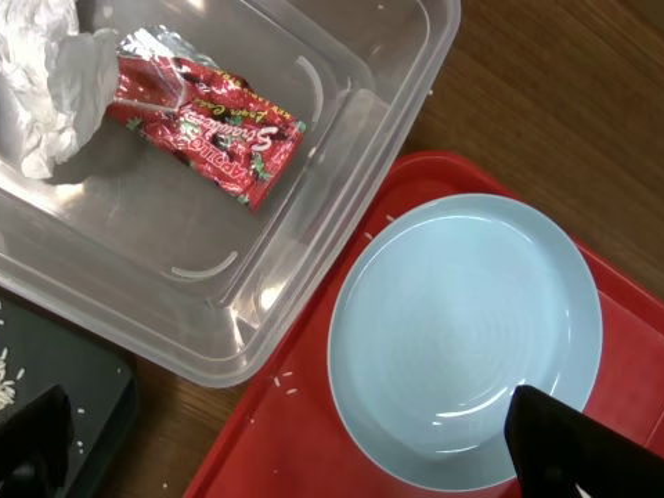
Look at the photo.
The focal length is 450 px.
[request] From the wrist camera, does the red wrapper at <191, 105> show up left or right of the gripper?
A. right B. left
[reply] B
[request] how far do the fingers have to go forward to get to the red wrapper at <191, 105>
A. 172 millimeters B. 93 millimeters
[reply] A
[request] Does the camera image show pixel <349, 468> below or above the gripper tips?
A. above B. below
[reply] B
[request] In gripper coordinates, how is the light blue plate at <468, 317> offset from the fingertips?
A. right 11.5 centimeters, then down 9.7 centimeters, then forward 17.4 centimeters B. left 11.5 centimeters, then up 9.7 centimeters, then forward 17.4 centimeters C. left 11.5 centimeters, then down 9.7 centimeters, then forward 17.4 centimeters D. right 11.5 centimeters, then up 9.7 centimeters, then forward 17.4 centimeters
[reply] A
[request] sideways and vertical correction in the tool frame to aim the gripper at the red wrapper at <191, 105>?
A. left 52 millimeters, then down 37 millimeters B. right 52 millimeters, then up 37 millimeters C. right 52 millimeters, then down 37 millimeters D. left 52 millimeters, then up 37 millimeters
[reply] D
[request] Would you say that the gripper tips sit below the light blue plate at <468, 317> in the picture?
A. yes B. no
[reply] A
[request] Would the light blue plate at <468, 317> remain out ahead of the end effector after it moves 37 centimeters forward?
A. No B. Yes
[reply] A
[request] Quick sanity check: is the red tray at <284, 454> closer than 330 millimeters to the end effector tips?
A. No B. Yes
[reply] B
